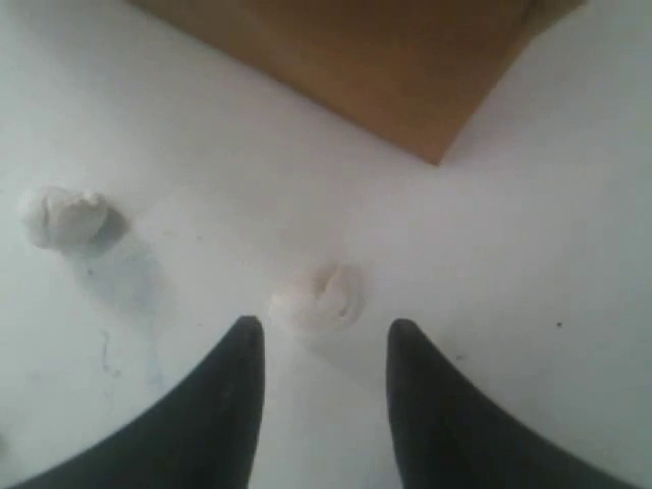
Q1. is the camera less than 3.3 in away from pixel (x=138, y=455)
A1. Yes

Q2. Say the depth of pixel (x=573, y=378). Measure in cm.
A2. Looks like 15 cm.

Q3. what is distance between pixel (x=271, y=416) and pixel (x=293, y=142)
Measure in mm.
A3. I'd say 80 mm.

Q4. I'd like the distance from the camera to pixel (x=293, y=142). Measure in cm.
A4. Estimated at 15 cm.

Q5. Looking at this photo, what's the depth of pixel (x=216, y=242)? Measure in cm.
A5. Around 15 cm.

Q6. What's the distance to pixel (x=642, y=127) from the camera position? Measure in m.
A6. Its depth is about 0.16 m.

